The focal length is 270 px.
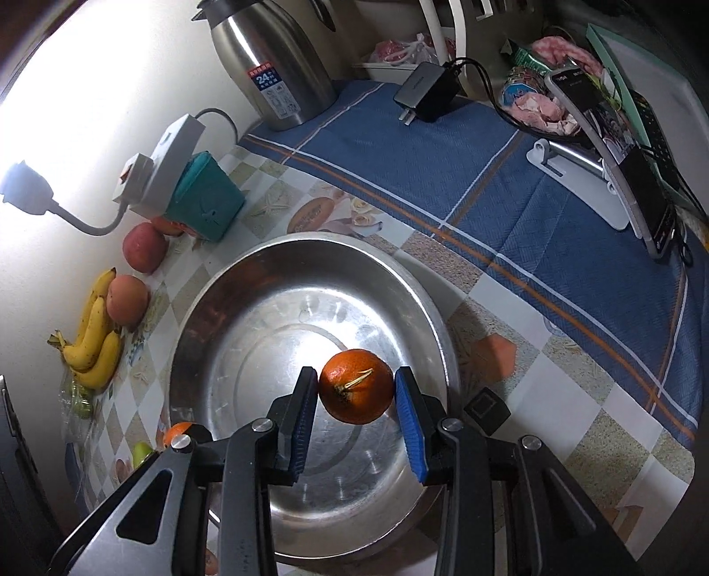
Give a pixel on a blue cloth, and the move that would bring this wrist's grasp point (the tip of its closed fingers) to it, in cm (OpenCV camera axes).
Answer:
[510,186], offset (12.8, -13.4, 5.3)

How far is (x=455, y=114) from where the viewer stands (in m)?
0.234

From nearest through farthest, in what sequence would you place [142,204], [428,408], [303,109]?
[428,408], [142,204], [303,109]

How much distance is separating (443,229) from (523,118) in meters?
0.171

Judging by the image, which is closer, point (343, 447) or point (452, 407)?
point (452, 407)

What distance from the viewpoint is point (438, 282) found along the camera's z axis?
0.576ft

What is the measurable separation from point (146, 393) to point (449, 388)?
327 mm

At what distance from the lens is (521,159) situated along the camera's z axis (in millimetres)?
187

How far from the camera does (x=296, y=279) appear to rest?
0.688 feet

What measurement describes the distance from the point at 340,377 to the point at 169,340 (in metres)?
0.247

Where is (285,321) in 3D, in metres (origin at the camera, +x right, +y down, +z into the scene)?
(-0.053, 0.013, 0.209)

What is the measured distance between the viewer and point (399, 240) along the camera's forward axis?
0.647ft

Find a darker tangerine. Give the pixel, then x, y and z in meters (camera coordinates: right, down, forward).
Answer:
[357, 388], at (0.002, 0.035, 0.111)

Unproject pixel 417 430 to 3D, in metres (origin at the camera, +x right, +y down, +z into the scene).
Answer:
(0.020, 0.039, 0.076)

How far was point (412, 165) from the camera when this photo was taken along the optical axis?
8.80 inches

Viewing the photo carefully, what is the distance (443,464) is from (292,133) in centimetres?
40.4

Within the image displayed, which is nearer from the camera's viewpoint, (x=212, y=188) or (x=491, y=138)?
(x=491, y=138)

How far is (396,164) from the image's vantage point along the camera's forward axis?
0.230 m

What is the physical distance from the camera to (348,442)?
16.0 cm
